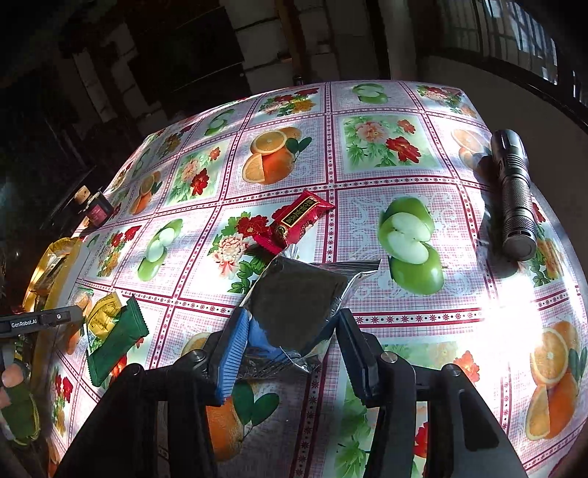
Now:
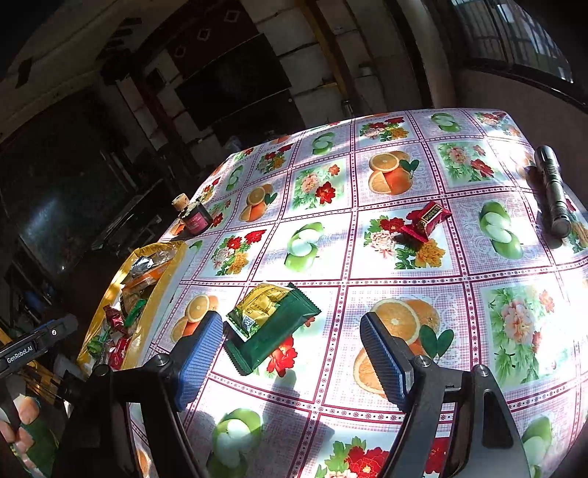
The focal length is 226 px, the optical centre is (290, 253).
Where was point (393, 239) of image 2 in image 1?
[243, 247]
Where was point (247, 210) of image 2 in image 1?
[137, 201]
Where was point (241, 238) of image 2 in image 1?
[122, 234]
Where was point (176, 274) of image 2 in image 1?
[72, 273]
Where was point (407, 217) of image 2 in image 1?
[273, 215]
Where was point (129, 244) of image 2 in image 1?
[70, 227]
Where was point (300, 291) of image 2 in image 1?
[137, 306]
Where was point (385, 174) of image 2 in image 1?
[264, 157]
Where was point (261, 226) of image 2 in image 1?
[140, 221]
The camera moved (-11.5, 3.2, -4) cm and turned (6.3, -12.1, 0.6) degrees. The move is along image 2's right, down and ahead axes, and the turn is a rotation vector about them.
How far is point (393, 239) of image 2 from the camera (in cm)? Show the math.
Match in image 1: (243, 247)
Lens distortion: too large to triangulate
Estimated depth ≈ 23.5 cm
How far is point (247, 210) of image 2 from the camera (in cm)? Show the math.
Match in image 1: (137, 201)
Lens distortion: too large to triangulate
Estimated depth ≈ 42.8 cm
